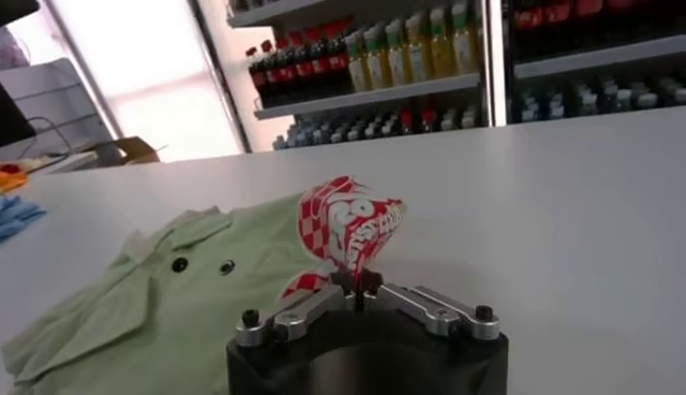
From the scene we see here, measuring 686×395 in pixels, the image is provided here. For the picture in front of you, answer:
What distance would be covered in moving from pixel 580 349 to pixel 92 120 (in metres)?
3.420

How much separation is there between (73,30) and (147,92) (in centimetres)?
64.9

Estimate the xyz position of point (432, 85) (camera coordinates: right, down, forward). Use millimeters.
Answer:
(278, -378, 1156)

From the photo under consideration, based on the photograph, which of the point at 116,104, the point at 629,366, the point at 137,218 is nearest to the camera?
the point at 629,366

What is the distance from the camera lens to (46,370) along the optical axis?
270 millimetres

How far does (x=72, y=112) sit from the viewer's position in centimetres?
266.1

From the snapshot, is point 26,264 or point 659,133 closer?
point 659,133

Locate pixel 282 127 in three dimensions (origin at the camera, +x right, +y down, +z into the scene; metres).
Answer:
(-0.407, -0.468, 2.235)

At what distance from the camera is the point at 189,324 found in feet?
0.906

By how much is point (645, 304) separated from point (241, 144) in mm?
2395

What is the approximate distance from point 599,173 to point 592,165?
1.8cm

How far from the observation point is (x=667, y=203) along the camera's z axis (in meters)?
0.279

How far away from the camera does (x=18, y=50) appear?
2640mm

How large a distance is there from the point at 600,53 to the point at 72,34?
315.7cm

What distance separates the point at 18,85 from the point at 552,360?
3377mm

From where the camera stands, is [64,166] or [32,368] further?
[64,166]

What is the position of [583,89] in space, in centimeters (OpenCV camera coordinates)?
(73.7, -34.9, 110.0)

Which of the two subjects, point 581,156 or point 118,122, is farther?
point 118,122

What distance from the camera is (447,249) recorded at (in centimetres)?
29.8

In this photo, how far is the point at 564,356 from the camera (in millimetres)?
195

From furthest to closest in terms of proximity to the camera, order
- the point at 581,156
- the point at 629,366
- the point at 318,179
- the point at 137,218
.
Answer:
the point at 137,218
the point at 318,179
the point at 581,156
the point at 629,366

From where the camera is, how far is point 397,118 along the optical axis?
4.571 feet

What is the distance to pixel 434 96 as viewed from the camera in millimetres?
1382
